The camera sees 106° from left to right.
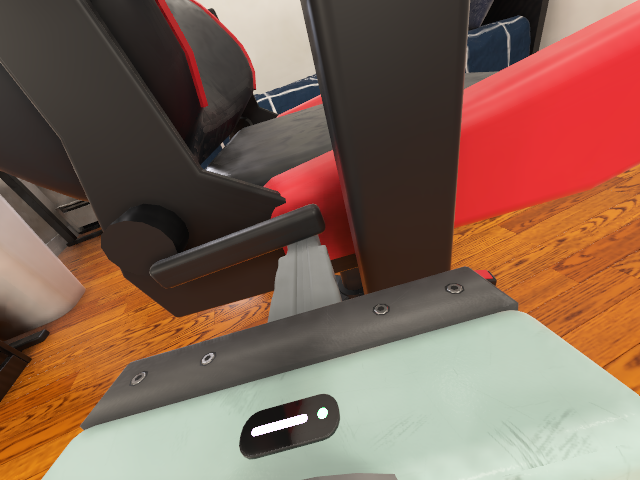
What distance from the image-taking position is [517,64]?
0.176 metres

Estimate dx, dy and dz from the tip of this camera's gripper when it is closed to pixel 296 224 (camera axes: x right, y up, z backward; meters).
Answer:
(-0.004, 0.014, 0.035)

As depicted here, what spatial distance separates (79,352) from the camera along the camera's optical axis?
874mm

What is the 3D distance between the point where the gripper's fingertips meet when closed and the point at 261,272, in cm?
5.4

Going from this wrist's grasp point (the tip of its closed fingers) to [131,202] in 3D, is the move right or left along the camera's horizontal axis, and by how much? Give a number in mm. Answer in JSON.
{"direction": "left", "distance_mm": 117}

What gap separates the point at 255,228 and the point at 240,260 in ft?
0.082

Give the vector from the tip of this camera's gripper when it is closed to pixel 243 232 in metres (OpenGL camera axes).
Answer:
(-0.038, 0.009, 0.032)

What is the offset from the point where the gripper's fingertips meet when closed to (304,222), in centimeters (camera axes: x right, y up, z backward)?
(0.1, 1.5, 3.5)

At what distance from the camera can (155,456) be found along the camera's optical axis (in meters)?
0.047

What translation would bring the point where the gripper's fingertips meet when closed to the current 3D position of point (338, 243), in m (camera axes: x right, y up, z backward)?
(0.026, 0.001, -0.016)

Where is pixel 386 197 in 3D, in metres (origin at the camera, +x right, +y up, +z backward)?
(0.034, 0.022, -0.126)

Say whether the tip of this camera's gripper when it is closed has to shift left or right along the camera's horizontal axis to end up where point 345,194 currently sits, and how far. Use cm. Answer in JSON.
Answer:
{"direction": "right", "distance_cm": 2.5}

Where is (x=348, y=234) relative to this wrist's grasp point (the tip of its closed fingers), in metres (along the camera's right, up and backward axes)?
(0.034, 0.009, -0.013)

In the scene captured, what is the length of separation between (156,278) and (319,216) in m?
0.114

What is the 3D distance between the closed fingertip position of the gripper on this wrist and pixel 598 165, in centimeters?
24.0

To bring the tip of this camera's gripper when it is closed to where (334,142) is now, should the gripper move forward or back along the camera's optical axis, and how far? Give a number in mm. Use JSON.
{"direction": "back", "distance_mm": 67}

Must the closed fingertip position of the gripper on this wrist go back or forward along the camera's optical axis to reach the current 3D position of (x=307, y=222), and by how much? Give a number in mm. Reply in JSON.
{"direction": "back", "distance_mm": 35}

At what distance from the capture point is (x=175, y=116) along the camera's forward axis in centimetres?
16.9

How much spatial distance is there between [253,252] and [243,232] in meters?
0.014

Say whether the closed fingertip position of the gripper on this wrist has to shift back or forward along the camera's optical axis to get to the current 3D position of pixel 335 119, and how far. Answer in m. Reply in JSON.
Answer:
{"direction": "back", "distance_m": 0.080}
